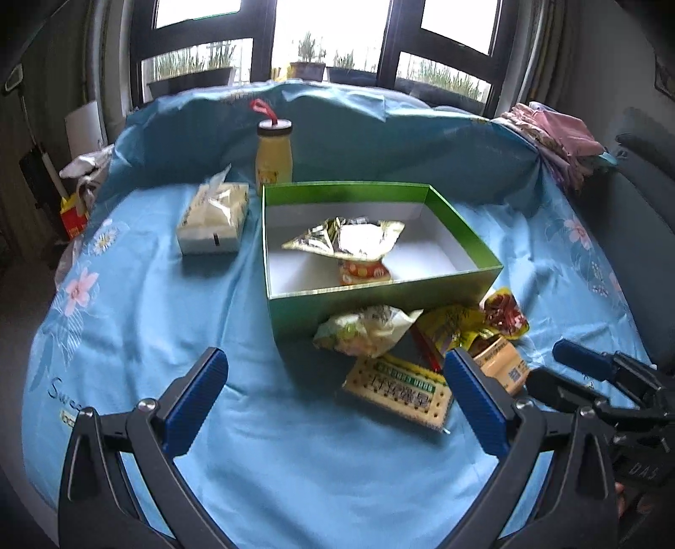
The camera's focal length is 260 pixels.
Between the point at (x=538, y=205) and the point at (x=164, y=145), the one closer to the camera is the point at (x=164, y=145).
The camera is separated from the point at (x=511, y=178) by 549 millimeters.
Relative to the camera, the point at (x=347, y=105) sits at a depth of 480 millimeters.
